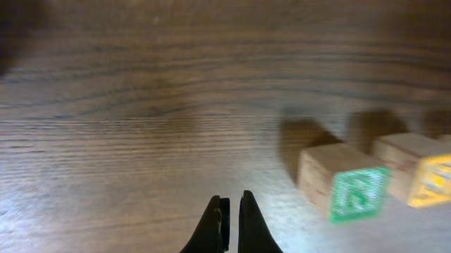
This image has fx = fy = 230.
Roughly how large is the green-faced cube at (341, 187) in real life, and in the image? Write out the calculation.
Actual size ≈ 4.5 cm
Edges: (337, 222), (347, 144)
Size in the image = √((347 - 337)² + (222 - 144)²) = 79 px
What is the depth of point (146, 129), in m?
0.11
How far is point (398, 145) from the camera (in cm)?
13.2
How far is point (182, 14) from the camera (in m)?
0.10
